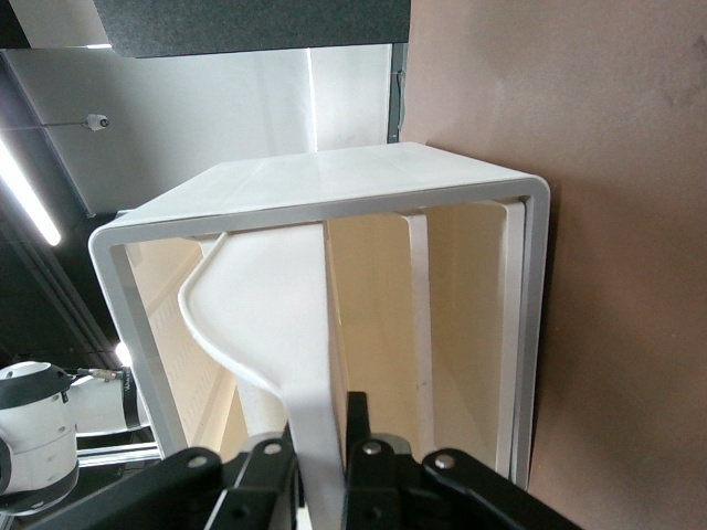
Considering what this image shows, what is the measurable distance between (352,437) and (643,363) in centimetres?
17.1

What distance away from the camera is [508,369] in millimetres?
336

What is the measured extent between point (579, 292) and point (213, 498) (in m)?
0.240

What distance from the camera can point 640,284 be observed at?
21.3 centimetres

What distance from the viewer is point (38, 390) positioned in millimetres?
465

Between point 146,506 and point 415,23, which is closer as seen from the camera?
point 146,506

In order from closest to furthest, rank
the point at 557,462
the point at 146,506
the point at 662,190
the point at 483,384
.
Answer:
the point at 146,506
the point at 662,190
the point at 557,462
the point at 483,384

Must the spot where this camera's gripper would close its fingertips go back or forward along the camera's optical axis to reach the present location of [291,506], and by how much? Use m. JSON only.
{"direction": "back", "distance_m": 0.045}

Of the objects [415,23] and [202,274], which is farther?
[415,23]

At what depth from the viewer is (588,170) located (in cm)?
24.6

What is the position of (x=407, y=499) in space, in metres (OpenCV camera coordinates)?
(0.013, 0.058, 0.107)

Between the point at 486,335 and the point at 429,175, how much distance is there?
147mm

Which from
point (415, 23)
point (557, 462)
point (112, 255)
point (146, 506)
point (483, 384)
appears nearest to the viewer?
point (146, 506)

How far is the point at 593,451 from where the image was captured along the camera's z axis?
0.264 meters

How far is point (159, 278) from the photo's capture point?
1.097 ft

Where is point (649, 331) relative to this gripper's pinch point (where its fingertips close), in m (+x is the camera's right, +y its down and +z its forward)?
(0.155, -0.031, 0.046)

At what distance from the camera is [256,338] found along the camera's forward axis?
141mm

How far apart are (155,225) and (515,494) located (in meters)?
0.239

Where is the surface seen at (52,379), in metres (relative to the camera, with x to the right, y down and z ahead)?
(-0.344, 0.124, 0.480)

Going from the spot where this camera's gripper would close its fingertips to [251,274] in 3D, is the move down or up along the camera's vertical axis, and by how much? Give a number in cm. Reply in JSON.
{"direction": "up", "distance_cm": 6.0}

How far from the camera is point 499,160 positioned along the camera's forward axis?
14.28 inches

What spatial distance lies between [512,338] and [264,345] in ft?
0.795

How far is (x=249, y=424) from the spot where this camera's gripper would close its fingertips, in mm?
70

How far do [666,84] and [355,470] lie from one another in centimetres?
20.6

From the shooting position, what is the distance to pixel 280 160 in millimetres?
510

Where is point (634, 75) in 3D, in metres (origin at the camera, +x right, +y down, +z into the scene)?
(0.134, -0.094, 0.204)
